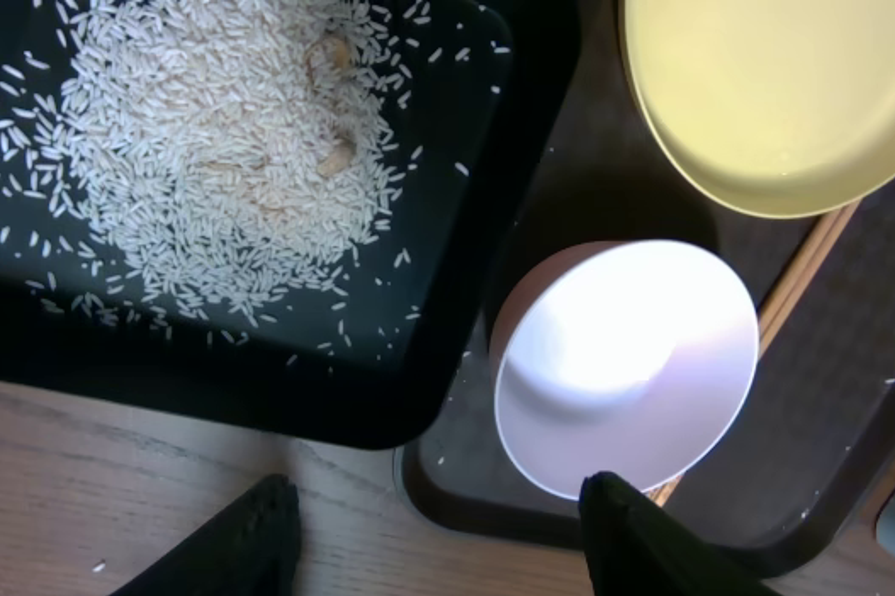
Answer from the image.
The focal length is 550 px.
how far forward must the claw go to be level with the black tray at pixel [357, 398]
(Unit: centimeters) No need to be exact.
13

How far should you strafe to line up with the dark brown serving tray at pixel [878, 328]? (Unit: centimeters) No need to be exact. Positive means right.
25

On which side, left or right, of the fingers is the black tray at pixel [357, 398]?
left

The bowl at pixel [625, 345] within 12 centimeters of the fingers' ends?
nope

how far forward along the approach axis is the dark brown serving tray at pixel [878, 328] relative to the finger tips
(Unit: centimeters) No need to be exact.
20

